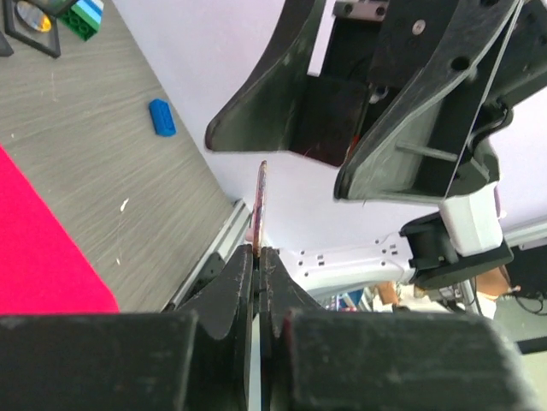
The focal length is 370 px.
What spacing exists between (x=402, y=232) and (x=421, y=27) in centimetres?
39.0

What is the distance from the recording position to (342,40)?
8.95 inches

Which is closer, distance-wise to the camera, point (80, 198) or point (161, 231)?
point (80, 198)

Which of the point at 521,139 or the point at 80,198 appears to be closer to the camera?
the point at 80,198

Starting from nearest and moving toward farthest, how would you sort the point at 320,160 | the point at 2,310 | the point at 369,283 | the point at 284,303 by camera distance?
1. the point at 284,303
2. the point at 320,160
3. the point at 2,310
4. the point at 369,283

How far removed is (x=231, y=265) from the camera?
0.386 ft

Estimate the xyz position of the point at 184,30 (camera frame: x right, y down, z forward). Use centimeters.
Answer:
(-17.5, -34.1, 71.3)

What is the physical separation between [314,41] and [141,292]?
1.359ft

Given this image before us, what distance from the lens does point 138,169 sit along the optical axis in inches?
23.02

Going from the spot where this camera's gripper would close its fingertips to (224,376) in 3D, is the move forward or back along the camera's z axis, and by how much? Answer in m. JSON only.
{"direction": "back", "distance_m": 0.096}

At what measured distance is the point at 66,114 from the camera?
49.3cm

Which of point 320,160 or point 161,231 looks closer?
point 320,160

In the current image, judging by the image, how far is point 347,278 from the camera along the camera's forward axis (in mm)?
524

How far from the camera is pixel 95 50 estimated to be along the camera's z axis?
23.48 inches

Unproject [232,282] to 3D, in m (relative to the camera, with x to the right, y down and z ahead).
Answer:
(-0.011, 0.021, 0.100)

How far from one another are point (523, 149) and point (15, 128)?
2.656 feet

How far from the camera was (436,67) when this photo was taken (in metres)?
0.160

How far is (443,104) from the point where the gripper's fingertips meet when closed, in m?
0.115

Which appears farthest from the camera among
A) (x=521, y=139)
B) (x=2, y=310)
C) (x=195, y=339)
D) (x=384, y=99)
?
(x=521, y=139)

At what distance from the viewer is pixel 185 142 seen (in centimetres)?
74.2

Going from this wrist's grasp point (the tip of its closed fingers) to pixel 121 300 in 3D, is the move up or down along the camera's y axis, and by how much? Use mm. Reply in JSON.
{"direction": "down", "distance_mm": 103}

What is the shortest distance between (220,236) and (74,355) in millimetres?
707

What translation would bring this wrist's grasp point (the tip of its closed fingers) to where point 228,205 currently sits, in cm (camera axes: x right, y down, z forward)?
(-9.1, -2.0, 66.1)

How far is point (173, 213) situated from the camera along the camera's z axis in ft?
2.061

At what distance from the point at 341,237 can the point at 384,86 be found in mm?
684

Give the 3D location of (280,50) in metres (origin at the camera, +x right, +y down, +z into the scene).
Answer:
(0.004, -0.083, 0.197)

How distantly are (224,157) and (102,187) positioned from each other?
34.0 cm
